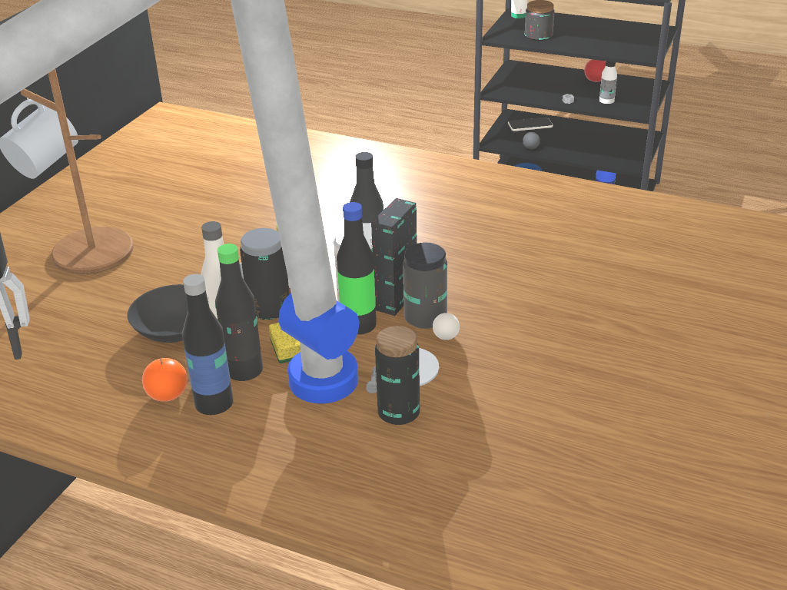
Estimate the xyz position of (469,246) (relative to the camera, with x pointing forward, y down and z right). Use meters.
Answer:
(1.963, -0.092, 0.143)

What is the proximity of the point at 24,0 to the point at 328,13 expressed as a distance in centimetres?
161.7

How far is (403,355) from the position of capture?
1484 mm

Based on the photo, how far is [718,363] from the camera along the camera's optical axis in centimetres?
166.2

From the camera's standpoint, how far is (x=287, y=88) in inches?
51.21

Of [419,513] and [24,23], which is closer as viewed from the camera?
[24,23]

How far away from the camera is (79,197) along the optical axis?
1.900 meters

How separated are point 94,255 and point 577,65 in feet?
9.986

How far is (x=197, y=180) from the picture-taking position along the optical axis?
2.197 meters

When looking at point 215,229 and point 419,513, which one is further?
point 215,229

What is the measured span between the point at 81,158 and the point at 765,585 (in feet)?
5.443

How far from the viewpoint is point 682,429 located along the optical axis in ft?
5.056

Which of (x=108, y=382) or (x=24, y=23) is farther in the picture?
(x=108, y=382)

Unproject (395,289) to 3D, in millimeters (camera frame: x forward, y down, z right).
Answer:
(1759, -10, 3)

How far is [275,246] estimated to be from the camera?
1.712 m

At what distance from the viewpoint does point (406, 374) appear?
150.3 centimetres

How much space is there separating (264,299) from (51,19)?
2.526ft
